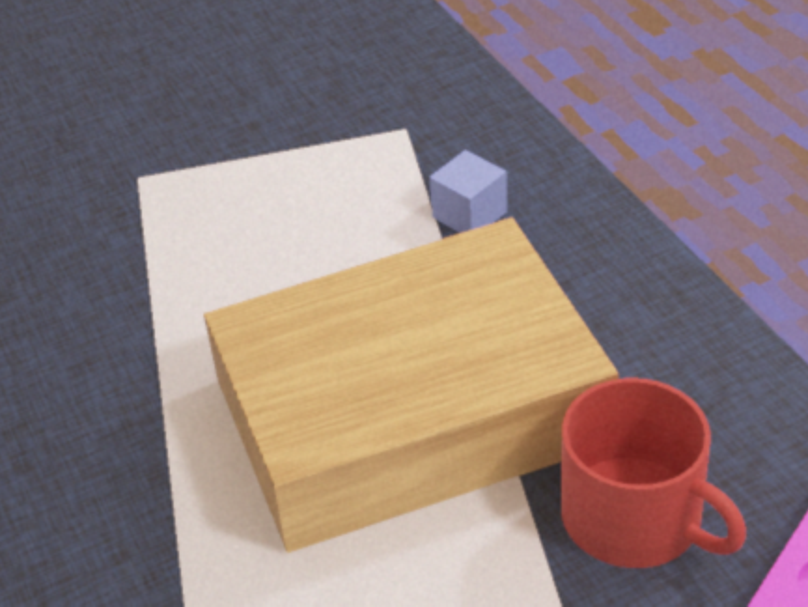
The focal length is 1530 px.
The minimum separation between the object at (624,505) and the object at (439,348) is 0.9 cm.
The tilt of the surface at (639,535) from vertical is 0°.
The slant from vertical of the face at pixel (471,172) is 90°.
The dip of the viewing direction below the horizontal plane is 45°.
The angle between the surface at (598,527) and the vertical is 0°.
